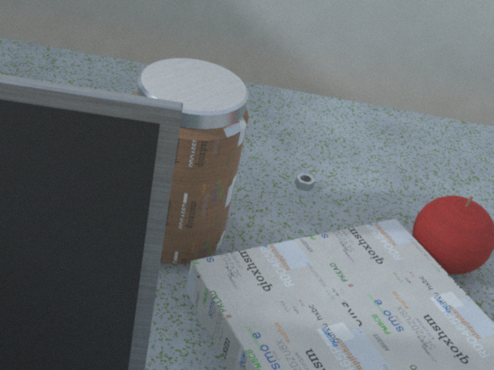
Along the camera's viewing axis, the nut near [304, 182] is 65 cm out.
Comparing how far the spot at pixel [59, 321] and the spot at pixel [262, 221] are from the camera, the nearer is the spot at pixel [59, 321].
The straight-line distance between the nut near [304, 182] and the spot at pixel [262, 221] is 7 cm.
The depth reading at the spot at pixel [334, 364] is 45 cm.
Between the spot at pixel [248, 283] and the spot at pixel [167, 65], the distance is 17 cm.
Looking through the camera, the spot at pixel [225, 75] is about 51 cm away.
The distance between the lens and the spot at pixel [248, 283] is 50 cm.
